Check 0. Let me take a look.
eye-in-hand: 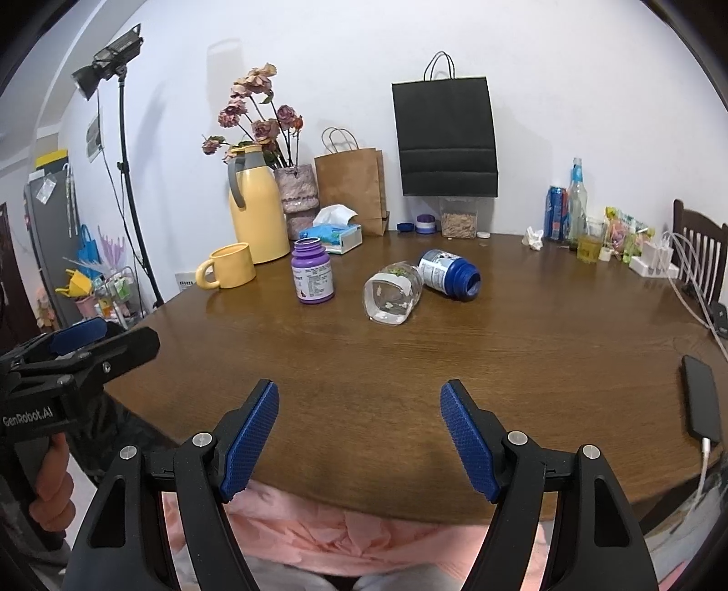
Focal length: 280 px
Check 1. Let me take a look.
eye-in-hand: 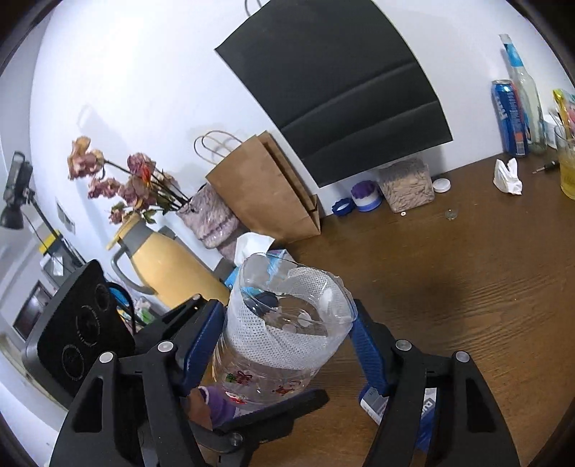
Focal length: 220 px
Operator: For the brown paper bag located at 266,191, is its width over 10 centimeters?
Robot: Yes
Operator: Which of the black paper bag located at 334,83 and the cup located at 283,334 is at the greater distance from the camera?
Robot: The black paper bag
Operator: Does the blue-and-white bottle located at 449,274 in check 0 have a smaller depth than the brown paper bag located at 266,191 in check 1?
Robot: Yes
